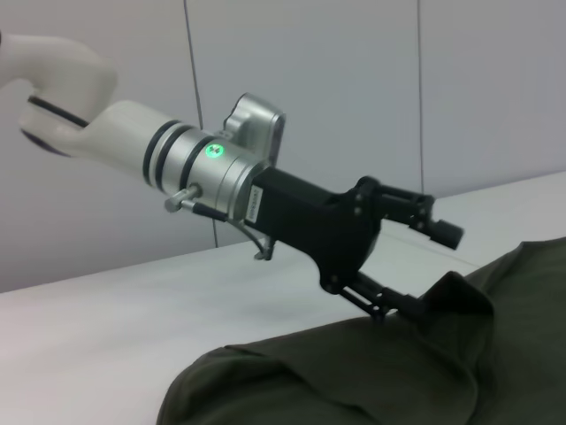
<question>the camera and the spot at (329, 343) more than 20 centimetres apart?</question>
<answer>yes</answer>
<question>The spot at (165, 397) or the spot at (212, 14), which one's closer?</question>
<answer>the spot at (165, 397)</answer>
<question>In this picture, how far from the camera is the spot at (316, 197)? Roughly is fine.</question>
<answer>around 43 centimetres</answer>
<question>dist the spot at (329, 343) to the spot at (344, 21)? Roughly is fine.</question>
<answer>around 59 centimetres</answer>
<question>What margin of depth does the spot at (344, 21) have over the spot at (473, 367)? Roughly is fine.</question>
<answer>around 46 centimetres</answer>
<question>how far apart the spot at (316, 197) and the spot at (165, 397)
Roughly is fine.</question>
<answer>around 19 centimetres</answer>
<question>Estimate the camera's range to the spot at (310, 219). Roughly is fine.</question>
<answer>around 42 centimetres</answer>
